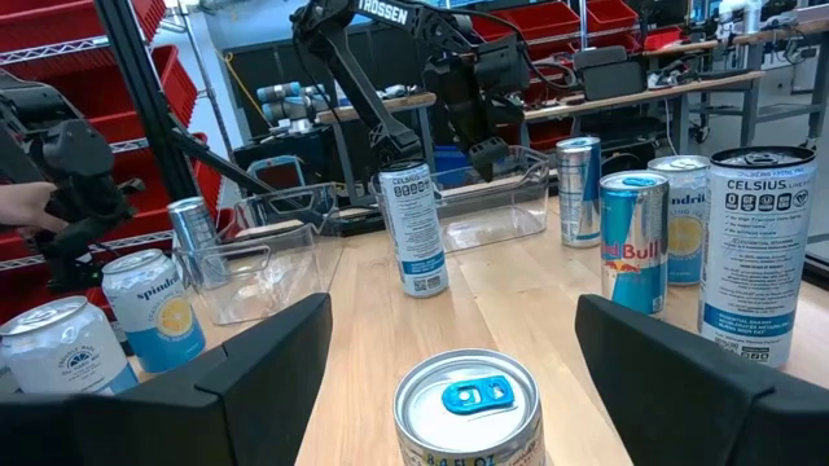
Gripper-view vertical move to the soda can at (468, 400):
down
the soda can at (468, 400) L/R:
right
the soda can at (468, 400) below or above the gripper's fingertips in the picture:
below
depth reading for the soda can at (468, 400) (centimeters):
19.2
